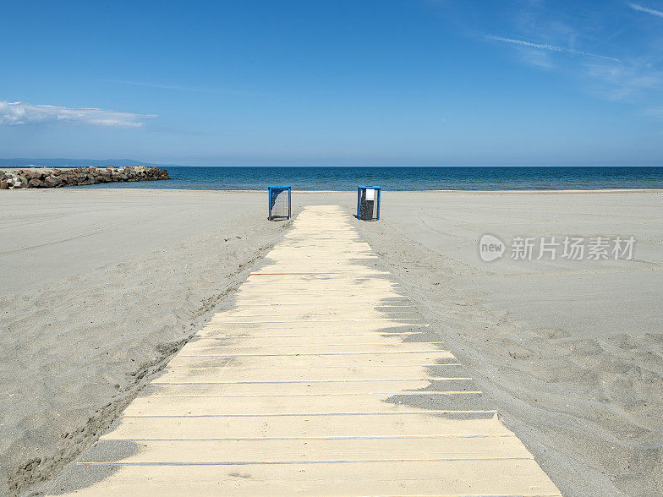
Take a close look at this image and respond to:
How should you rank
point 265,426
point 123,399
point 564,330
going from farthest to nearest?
point 564,330 > point 123,399 > point 265,426

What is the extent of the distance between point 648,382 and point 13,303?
666 centimetres

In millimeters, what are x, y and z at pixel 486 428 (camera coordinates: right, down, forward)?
(810, 939, 2239)

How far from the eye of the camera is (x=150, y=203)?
1864 cm

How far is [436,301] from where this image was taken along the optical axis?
5361 millimetres

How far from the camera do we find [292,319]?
12.8ft

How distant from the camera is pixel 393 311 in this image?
13.4ft

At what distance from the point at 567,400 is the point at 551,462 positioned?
104 centimetres

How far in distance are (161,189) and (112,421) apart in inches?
1101

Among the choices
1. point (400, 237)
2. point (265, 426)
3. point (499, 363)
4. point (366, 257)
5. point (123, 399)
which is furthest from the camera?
point (400, 237)

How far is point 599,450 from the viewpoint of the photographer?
247 centimetres

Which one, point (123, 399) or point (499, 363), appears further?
point (499, 363)

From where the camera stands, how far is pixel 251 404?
8.11 ft

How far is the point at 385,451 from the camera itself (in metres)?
2.04

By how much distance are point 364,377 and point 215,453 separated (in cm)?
109

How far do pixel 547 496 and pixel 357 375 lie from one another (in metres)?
1.28

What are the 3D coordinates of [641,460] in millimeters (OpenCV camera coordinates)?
(1737, 1188, 2409)

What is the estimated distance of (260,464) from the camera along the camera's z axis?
1954mm

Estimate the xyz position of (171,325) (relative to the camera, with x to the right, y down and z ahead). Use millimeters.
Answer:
(-1667, 806, 4437)

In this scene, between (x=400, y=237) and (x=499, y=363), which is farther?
(x=400, y=237)

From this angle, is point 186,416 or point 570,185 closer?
point 186,416

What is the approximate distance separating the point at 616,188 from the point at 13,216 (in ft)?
116

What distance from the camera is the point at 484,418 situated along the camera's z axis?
233 cm
